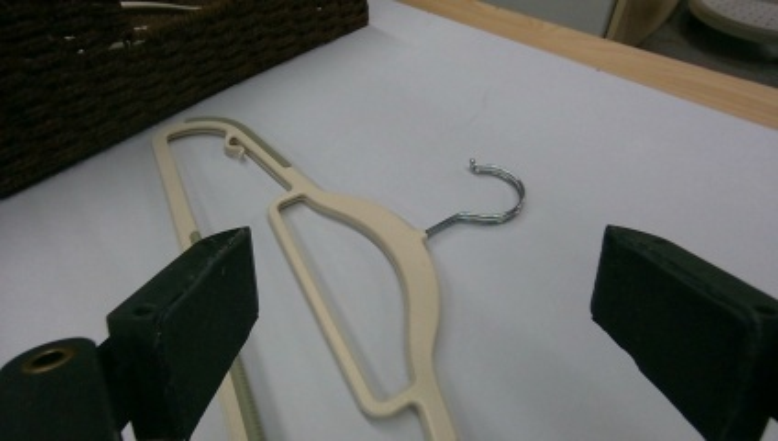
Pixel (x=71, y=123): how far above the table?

3.4 centimetres

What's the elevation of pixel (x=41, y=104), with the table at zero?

5.3 centimetres

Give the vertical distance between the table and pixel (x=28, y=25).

9.8 centimetres

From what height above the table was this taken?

19.3 centimetres

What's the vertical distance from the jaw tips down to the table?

10.2 centimetres

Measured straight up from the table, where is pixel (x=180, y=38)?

5.9 centimetres

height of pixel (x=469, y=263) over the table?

0.0 centimetres

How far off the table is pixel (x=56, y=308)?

0.0 centimetres

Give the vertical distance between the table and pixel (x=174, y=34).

6.3 centimetres

